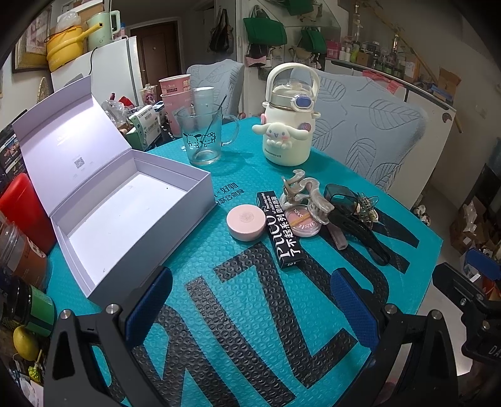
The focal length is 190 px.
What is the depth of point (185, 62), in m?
2.64
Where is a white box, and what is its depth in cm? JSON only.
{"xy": [121, 207], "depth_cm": 28.6}
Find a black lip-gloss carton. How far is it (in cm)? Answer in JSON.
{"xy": [289, 252], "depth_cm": 21.2}
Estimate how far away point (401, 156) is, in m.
0.32
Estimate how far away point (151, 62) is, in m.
2.43
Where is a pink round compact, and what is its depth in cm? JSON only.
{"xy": [246, 221], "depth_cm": 24.0}
